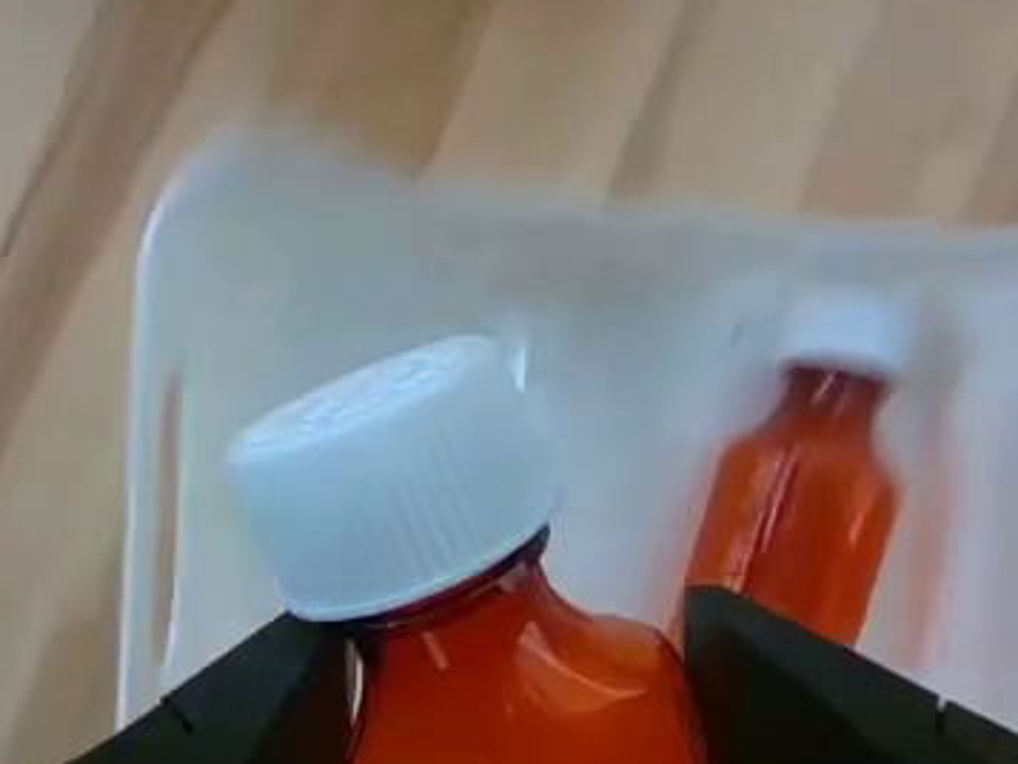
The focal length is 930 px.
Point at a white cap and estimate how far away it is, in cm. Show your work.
Pixel: (392, 477)
Edges: (261, 542), (534, 420)
Apparent size = √((534 − 261)² + (542 − 420)²) = 299 px
Actual size ≈ 2.9 cm
Distance from the camera = focal length × actual size ÷ apparent size = 930 × 2.9 ÷ 299 = 9.0 cm
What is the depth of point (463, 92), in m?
0.224
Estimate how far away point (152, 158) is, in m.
0.220
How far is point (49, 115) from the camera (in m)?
0.217
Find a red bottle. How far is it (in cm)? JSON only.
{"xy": [526, 751], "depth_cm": 9.0}
